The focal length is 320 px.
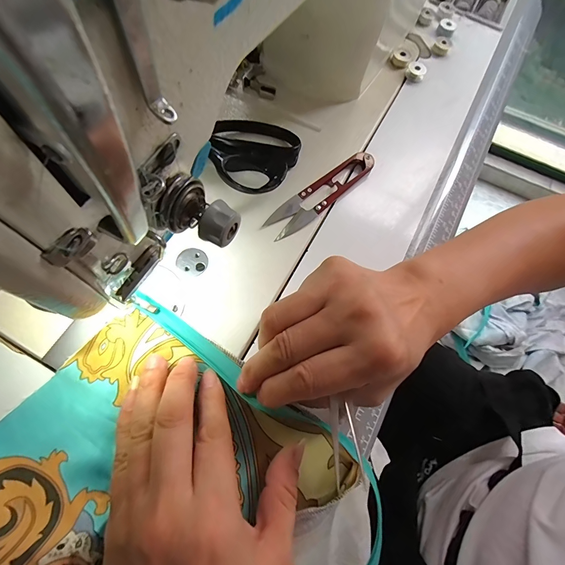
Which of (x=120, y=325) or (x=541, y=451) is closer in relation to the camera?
(x=120, y=325)

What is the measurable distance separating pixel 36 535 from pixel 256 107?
35.9 centimetres

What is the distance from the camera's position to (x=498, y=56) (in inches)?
14.81

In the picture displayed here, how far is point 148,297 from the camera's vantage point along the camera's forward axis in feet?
0.775

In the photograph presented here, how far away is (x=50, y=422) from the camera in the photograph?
0.205 metres

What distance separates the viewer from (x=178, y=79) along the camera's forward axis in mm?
100

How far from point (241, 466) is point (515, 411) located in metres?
0.362

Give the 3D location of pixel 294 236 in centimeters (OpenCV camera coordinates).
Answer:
(1.0, -3.9, 26.8)

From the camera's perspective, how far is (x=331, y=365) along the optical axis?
0.167 metres

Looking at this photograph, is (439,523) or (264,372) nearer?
(264,372)

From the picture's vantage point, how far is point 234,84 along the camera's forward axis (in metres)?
0.319

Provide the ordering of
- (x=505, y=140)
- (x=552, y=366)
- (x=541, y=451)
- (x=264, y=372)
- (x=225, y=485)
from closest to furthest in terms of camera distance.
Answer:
1. (x=225, y=485)
2. (x=264, y=372)
3. (x=541, y=451)
4. (x=552, y=366)
5. (x=505, y=140)

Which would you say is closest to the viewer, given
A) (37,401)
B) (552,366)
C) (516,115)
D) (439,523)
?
(37,401)

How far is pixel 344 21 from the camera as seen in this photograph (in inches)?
9.89

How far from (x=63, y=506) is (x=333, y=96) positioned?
388 mm

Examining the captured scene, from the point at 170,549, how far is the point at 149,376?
0.090 meters

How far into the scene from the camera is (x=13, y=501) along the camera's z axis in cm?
18.6

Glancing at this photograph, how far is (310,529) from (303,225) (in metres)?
0.210

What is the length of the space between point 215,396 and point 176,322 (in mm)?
63

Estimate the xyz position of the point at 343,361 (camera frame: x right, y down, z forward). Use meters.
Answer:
(0.031, 0.041, 0.166)

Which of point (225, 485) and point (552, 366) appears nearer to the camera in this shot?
point (225, 485)

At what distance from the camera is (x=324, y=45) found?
0.908ft

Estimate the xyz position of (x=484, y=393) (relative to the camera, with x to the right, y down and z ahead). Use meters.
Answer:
(0.253, 0.140, 0.403)
